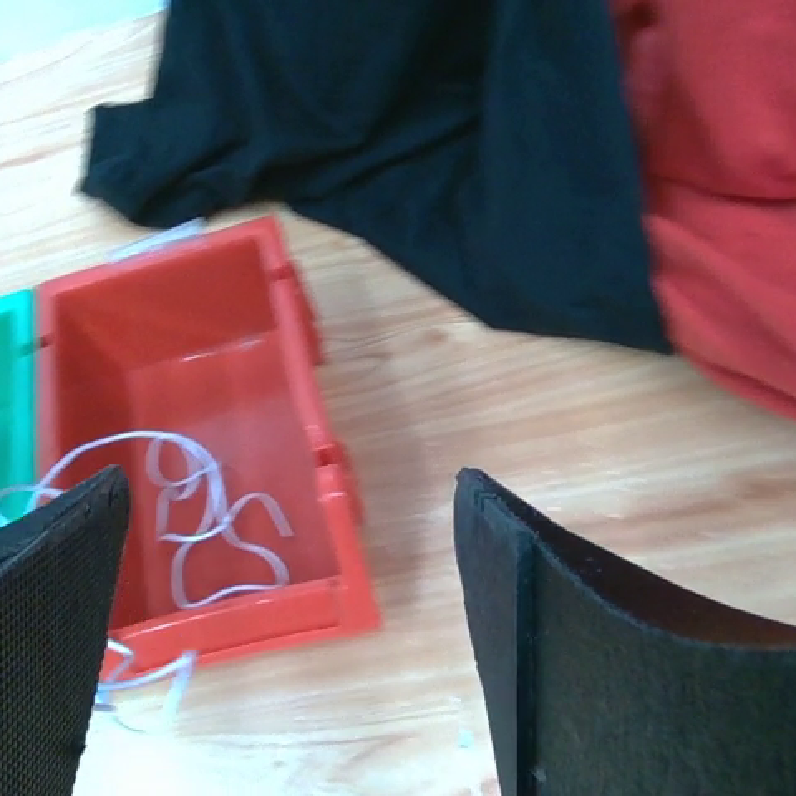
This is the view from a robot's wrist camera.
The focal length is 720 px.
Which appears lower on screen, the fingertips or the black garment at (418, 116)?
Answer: The fingertips
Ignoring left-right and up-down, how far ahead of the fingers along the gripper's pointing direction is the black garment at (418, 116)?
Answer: Roughly 11 inches
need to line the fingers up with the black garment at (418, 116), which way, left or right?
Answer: Right
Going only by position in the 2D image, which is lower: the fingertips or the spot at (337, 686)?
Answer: The spot at (337, 686)
